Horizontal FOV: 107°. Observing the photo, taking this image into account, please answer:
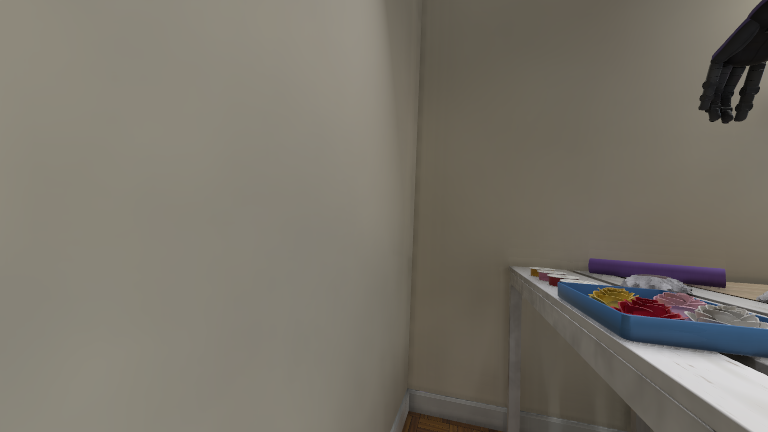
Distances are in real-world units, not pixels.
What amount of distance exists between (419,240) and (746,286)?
1.178 metres

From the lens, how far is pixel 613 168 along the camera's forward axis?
1.265 meters

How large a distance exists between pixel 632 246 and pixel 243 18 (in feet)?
5.129

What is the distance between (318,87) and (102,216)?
1.291ft

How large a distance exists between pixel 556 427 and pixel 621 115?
4.604 feet

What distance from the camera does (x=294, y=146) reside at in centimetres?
45.1

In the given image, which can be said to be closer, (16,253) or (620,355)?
(16,253)

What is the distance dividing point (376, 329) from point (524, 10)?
163.8 centimetres

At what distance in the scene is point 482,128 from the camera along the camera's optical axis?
1432 millimetres

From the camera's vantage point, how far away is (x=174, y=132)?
267 mm

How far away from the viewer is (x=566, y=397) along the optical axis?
125.4 centimetres

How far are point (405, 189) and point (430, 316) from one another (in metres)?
0.660

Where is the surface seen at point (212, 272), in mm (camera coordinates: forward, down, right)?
(311, 62, -187)

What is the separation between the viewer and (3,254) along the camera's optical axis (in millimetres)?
170

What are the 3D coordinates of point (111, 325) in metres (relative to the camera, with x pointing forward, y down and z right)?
(0.223, 0.085, -0.213)

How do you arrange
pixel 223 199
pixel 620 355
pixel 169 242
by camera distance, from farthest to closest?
pixel 620 355 → pixel 223 199 → pixel 169 242

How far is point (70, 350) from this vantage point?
200 mm

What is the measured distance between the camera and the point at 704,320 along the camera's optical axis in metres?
0.387

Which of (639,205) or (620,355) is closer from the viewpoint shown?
(620,355)

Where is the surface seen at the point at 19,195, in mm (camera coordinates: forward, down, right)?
(175, -13, -224)

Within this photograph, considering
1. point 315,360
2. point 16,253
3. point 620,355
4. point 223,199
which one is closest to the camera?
point 16,253

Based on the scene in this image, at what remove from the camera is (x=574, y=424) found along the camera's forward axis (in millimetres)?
1229

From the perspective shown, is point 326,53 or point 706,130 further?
point 706,130
